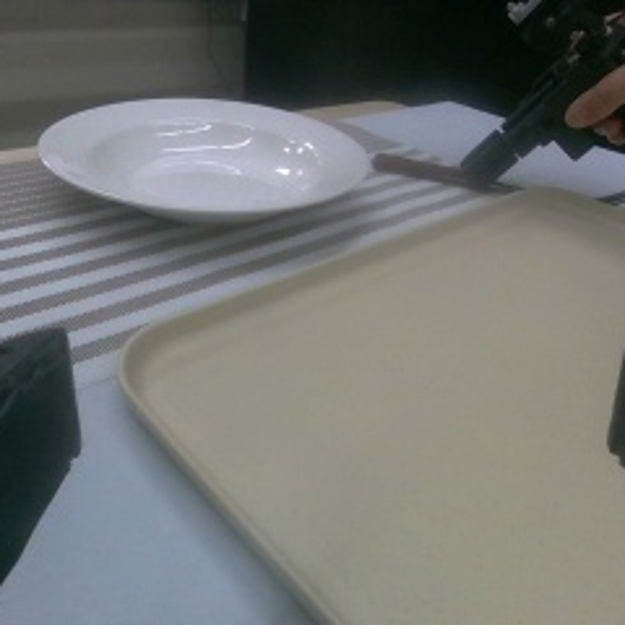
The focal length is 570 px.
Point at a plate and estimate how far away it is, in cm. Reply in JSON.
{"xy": [214, 162], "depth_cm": 42.7}
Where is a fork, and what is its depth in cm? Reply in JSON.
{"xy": [391, 162], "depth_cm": 48.5}
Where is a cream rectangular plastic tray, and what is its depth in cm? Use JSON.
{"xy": [376, 399], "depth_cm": 23.2}
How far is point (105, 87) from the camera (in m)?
1.555
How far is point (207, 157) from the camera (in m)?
0.430
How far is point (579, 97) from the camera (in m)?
0.380
